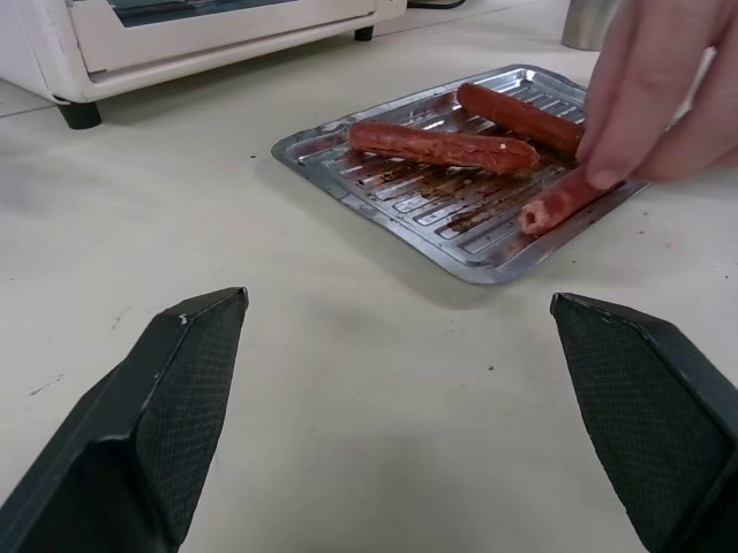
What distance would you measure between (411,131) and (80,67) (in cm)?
16.0

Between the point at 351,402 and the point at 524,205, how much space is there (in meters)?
0.128

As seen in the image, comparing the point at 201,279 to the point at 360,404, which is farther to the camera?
the point at 201,279

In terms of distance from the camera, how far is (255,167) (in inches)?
8.38

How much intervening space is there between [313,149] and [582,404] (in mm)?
179

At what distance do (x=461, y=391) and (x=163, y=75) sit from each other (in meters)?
0.232

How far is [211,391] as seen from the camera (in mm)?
81

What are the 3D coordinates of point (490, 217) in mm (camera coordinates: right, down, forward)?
(53, -26, 194)

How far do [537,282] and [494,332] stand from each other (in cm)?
3.1

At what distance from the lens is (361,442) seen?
0.360 feet

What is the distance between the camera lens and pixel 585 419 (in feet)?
0.293

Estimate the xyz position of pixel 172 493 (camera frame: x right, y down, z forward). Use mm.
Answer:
(-28, 32, 65)

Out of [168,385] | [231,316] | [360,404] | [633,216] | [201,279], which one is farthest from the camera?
[633,216]

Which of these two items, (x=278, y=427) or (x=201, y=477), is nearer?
(x=201, y=477)

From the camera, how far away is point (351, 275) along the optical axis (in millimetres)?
159

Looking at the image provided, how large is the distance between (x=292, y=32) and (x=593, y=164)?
0.229 metres

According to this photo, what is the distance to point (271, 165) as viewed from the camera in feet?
0.707

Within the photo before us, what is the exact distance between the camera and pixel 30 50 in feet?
0.689

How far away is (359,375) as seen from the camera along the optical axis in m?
0.126

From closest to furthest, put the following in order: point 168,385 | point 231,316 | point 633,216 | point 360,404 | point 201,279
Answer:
point 168,385, point 231,316, point 360,404, point 201,279, point 633,216

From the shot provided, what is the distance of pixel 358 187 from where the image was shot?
20.4 cm

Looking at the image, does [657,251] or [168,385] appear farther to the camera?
[657,251]

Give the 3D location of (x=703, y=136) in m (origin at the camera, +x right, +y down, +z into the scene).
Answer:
(0.115, -0.048, 0.153)
